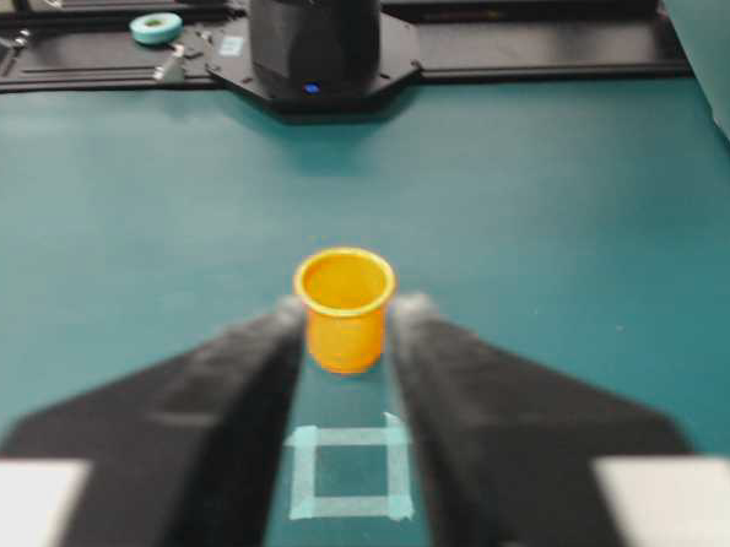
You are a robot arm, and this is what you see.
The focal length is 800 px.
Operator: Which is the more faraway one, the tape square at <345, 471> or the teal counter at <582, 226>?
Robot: teal counter
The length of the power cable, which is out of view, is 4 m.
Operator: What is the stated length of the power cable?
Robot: 4 m
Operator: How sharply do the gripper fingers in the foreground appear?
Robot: They are blurred and out of focus.
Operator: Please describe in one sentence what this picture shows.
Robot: The picture shows a yellow-orange cup with a flared rim between two blurred dark gripper fingers, above a teal surface with a pale tape outline and a black mechanical base in the background.
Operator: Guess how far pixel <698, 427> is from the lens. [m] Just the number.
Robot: 0.465
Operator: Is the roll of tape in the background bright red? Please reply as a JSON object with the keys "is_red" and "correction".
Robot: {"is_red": false, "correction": "The roll in the background is light turquoise, not bright red."}
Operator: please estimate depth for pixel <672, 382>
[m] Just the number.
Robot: 0.491
